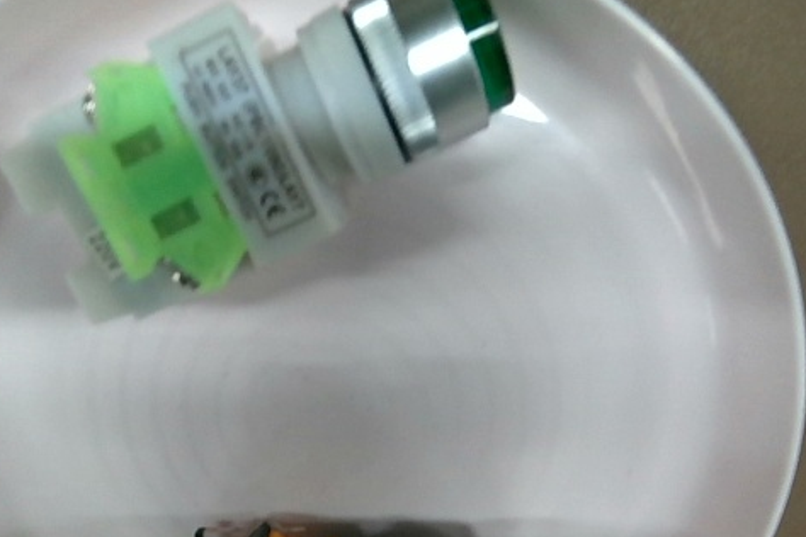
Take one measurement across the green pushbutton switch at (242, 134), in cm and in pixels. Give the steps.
Actual size ≈ 7.7 cm
Edge pixels: (70, 225), (491, 5)
Size in pixels = √((491 - 70)² + (225 - 5)²) = 475 px
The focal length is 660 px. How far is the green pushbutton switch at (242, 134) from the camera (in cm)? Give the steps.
Depth = focal length · actual size / size in pixels = 660 · 7.7 / 475 = 10.7 cm
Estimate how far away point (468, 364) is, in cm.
13.8
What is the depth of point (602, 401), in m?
0.14
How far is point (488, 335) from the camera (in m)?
0.14
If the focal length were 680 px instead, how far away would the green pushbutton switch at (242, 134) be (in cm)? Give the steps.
Depth = focal length · actual size / size in pixels = 680 · 7.7 / 475 = 11.0 cm
